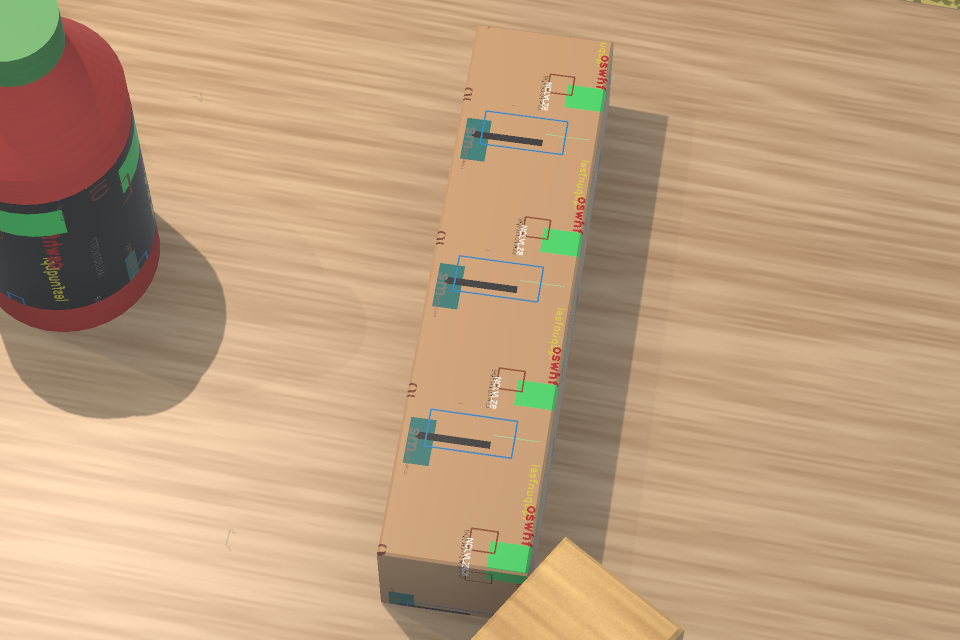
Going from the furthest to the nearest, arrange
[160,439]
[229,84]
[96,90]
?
[229,84] → [160,439] → [96,90]

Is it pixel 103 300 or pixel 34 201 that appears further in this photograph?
pixel 103 300

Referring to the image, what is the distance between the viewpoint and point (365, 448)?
0.860m

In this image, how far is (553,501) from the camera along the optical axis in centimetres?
85.1

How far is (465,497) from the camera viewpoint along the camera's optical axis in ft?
2.656

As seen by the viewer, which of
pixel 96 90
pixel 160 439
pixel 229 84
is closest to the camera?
pixel 96 90

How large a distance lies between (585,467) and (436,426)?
0.060 m

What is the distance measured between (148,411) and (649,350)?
16.0 cm

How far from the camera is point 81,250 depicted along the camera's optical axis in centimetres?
83.7

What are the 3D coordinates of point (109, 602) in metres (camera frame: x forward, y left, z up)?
(0.836, 0.112, -0.086)

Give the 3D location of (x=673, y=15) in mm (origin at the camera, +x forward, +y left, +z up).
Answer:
(935, -66, 103)

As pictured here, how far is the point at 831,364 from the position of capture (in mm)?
873

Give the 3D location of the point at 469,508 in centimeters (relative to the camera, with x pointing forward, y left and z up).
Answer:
(80.8, 0.3, -5.5)

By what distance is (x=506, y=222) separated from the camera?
853mm

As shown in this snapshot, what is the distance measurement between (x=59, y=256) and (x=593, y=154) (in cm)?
16.9

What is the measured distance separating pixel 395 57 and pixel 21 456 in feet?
0.614

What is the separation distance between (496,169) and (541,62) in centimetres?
4.2

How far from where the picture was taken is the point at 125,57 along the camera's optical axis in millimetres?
928

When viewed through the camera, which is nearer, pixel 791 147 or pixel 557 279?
pixel 557 279

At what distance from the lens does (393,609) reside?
835mm

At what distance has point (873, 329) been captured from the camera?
0.879 metres

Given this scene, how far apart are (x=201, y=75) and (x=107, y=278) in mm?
98
